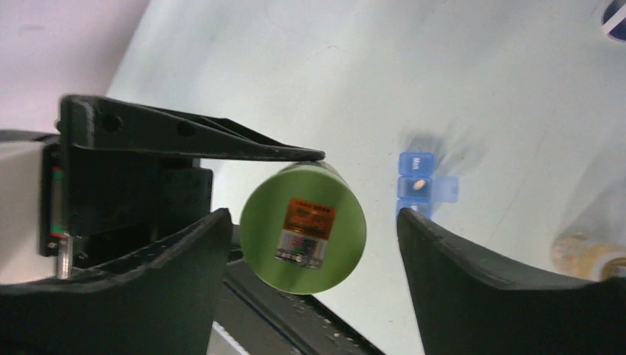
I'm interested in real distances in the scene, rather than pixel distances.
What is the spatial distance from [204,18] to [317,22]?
0.208 m

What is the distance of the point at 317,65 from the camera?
455 mm

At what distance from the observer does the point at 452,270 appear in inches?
3.59

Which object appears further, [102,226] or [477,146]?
[477,146]

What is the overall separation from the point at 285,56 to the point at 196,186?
1.081 feet

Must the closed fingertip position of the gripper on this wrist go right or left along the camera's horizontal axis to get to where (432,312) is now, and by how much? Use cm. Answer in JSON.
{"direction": "right", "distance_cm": 4.0}

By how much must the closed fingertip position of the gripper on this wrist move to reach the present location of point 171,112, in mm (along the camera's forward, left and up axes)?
(10, 72, 50)

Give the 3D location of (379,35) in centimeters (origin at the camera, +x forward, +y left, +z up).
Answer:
(42.6, -8.6, 19.3)

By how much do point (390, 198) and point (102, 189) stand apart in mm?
330

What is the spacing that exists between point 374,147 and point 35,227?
35.5cm

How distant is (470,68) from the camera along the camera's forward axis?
385 millimetres

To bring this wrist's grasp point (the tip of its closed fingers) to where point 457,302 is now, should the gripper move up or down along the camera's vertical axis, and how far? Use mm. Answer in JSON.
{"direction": "down", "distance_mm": 18}

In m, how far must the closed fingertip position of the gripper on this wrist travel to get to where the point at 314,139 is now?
0.309

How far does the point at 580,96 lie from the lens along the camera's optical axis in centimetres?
34.5

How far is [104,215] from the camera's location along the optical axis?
14.7cm

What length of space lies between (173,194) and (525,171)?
1.206 ft

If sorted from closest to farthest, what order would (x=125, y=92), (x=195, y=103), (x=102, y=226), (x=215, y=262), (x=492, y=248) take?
(x=215, y=262) → (x=102, y=226) → (x=492, y=248) → (x=195, y=103) → (x=125, y=92)

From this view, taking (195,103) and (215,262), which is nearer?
(215,262)

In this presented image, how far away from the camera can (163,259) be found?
8.7cm

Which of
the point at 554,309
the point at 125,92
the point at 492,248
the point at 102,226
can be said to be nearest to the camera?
the point at 554,309

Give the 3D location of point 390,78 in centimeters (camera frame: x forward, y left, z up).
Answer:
(41.8, -9.8, 13.3)

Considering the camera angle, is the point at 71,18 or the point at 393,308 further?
the point at 71,18

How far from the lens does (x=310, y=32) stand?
0.461 meters

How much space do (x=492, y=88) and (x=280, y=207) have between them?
0.358 metres

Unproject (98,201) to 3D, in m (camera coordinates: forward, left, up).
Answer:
(0.143, 0.099, -0.010)

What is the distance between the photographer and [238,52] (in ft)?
1.650

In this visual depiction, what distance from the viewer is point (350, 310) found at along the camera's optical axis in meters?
0.420
